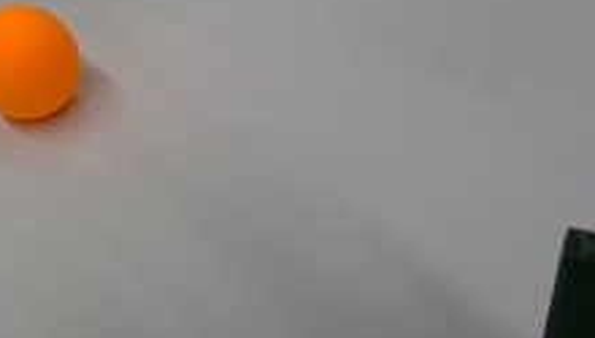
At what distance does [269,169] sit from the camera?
0.658 feet

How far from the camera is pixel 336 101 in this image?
8.85 inches

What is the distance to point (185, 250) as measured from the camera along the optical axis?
0.177 metres

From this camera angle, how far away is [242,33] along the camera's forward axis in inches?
9.87

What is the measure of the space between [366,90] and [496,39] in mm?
62

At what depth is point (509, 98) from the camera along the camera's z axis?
0.230 m

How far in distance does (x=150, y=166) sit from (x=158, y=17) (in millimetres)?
89

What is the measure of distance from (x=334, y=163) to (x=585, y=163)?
0.081 meters

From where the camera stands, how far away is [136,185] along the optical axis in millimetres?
192

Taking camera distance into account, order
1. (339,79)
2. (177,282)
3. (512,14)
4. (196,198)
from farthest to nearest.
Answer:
(512,14) → (339,79) → (196,198) → (177,282)

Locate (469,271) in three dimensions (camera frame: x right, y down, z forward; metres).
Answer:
(0.048, 0.030, 0.179)

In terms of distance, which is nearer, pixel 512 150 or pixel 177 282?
pixel 177 282

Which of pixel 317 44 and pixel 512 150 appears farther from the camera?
pixel 317 44

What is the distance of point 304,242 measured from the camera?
0.598ft

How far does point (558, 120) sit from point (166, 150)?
137mm

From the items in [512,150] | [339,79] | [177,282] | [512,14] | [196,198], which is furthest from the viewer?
[512,14]

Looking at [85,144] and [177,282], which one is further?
[85,144]

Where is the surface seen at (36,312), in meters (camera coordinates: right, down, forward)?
(-0.075, 0.041, 0.159)

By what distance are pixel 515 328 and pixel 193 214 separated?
0.319 ft

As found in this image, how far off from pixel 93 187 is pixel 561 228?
147 mm

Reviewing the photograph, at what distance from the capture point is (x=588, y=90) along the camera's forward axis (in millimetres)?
235

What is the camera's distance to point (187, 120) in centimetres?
21.5

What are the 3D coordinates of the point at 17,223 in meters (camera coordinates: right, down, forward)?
(-0.091, 0.017, 0.179)
